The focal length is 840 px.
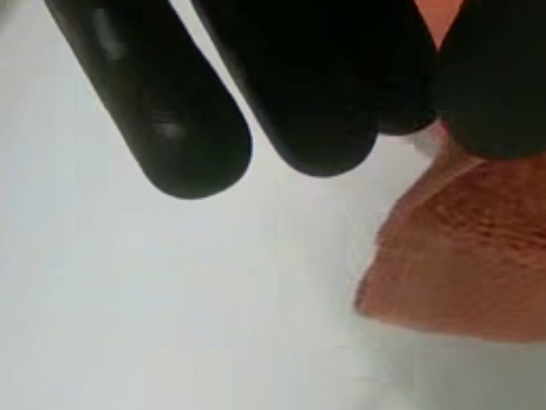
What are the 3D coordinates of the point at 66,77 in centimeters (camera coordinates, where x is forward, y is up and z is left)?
(50.6, 7.4, 11.6)

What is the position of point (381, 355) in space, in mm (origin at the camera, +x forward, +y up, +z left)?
(230, -42, -30)

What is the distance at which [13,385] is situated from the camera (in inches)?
14.76

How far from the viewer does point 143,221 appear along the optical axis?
1.173 ft

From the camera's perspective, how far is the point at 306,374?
248 millimetres

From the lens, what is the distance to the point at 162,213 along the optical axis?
348 millimetres

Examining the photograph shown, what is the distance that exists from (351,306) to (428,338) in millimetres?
32

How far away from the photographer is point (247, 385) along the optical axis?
265 mm

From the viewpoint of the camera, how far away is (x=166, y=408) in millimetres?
290

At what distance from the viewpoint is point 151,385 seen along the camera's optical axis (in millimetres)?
302

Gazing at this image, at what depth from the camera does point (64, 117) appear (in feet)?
1.560

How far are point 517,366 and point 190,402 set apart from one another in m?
0.123

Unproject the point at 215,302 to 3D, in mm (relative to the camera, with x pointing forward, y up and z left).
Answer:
(296, -34, 19)

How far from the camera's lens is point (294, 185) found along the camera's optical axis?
291 mm
